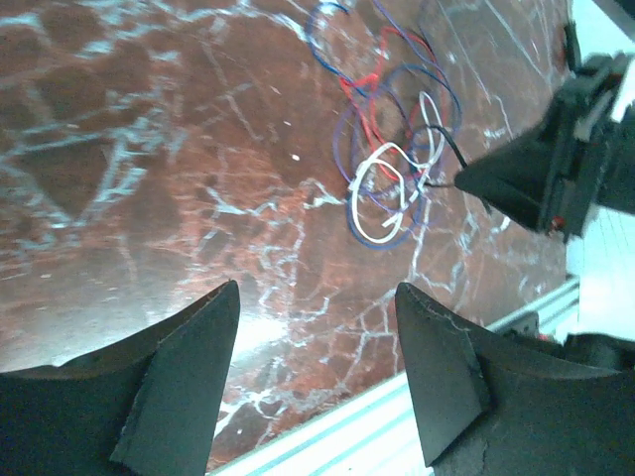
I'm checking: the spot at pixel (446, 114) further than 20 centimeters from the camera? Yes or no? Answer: yes
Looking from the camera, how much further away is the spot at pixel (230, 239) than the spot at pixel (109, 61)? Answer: 5.2 centimeters
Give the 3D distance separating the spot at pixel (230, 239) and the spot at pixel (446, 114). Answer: 27.5 centimeters
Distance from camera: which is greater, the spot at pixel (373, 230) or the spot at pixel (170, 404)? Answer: the spot at pixel (373, 230)
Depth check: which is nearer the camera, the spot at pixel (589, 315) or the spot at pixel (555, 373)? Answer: the spot at pixel (555, 373)
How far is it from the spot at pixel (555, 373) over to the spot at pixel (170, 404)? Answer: 7.3 centimeters
